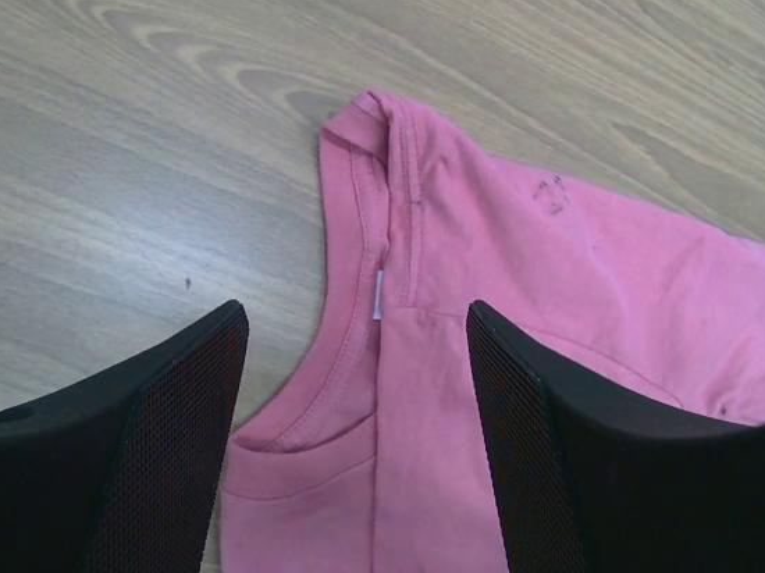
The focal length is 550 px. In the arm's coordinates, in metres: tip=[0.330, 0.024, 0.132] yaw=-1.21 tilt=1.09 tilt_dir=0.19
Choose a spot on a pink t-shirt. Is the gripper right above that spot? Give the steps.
Pink t-shirt: pixel (359, 472)
Spot straight below the gripper: (286, 321)
Gap right in the image ~ 0.037 m
Gap up in the image ~ -0.073 m
Image right, in the arm's axes = (cos(yaw), sin(yaw)) = (cos(-1.21), sin(-1.21)) = (0.353, -0.936)
Image up, in the arm's axes = (-sin(yaw), cos(yaw)) = (0.936, 0.353)
Move = gap right * image right + gap up * image up = 0.037 * (0.353, -0.936) + (-0.073) * (0.936, 0.353) = (-0.055, -0.060) m
Goal = tip + move = (0.330, 0.024) + (-0.055, -0.060) = (0.275, -0.036) m
Length of the move = sqrt((-0.055)**2 + (-0.060)**2) = 0.081 m
Lined up (within 0.02 m)? 0.081 >= 0.02, so no
